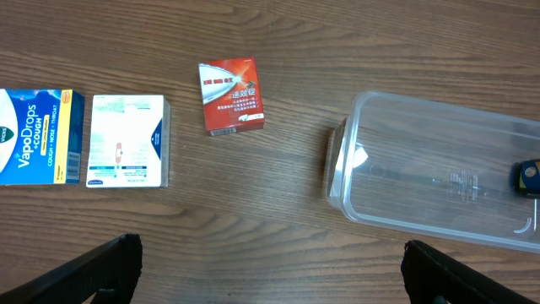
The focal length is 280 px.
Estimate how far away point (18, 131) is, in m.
0.307
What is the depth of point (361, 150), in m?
0.368
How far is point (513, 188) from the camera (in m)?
0.379
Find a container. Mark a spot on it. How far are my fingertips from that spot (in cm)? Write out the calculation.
Where the fingertips would meet: at (268, 250), depth ≈ 9.5 cm
Container: at (424, 155), depth ≈ 37.5 cm
Forward = object depth - fingertip depth = 37.5 - 9.5 = 28.0 cm
Right of the fingertips ≈ 21.3 cm
Down from the fingertips ≈ -3.0 cm
Total distance = √(forward² + right² + down²) = √(28.0² + 21.3² + (-3.0)²) = 35.3 cm
